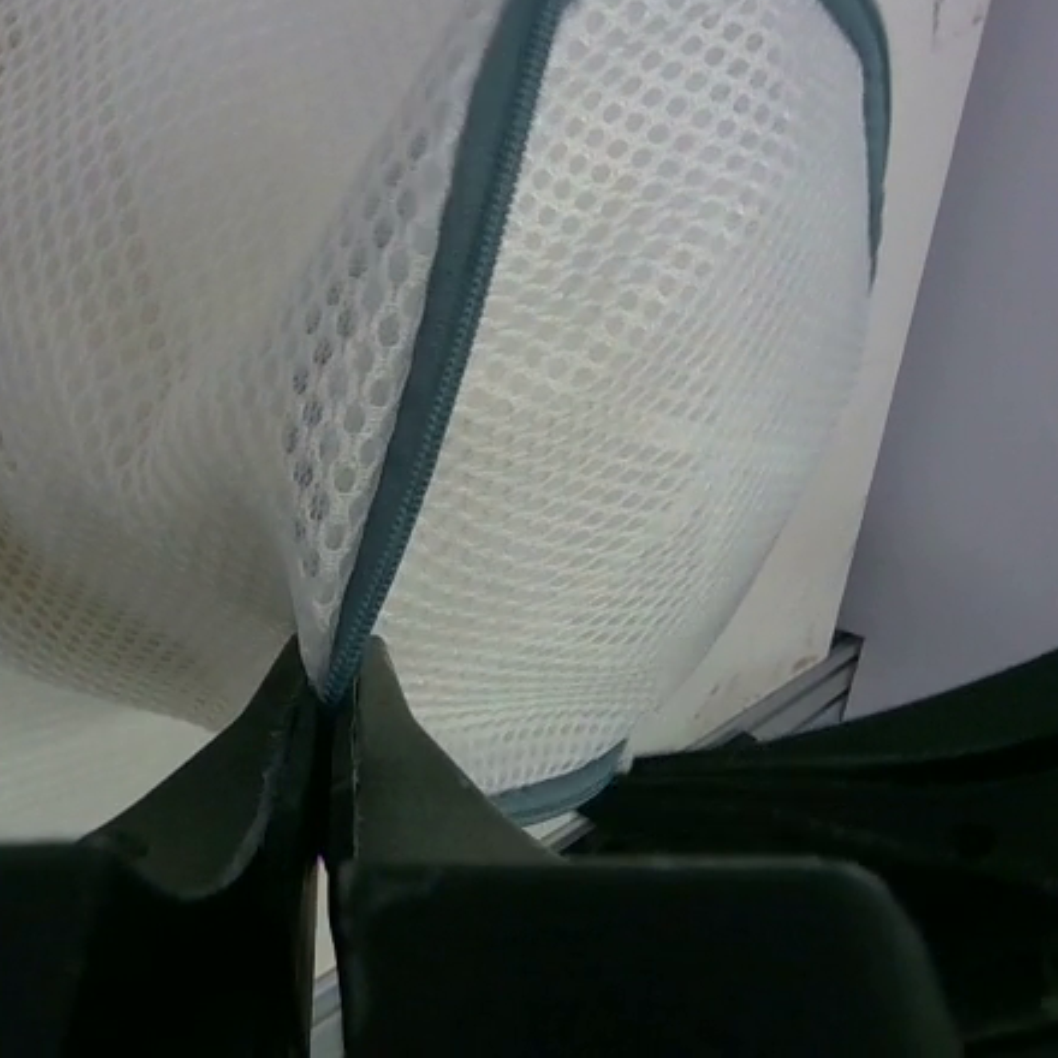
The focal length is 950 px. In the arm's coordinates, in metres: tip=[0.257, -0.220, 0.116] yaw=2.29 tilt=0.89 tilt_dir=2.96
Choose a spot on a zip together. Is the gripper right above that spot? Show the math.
Zip together: pixel (337, 679)
Where the gripper would land: (28, 485)
Gap right in the picture ≈ -0.021 m, ignoring height (the point only appears right of the landing spot because of the viewpoint)
Gap up in the picture ≈ 0.013 m, ignoring height (the point only appears below the landing spot because of the viewpoint)
Picture right, in the arm's axes = (cos(yaw), sin(yaw)) = (cos(2.29), sin(2.29)) = (-0.659, 0.752)
Picture up, in the arm's axes = (-sin(yaw), cos(yaw)) = (-0.752, -0.659)
Move = gap right × picture right + gap up × picture up = -0.021 × (-0.659, 0.752) + 0.013 × (-0.752, -0.659) = (0.004, -0.024) m
Target = tip + move = (0.257, -0.220) + (0.004, -0.024) = (0.261, -0.244) m
Distance to move = √(0.004² + (-0.024)²) = 0.024 m
Lined up (within 0.02 m)? 0.024 ≥ 0.02, so no
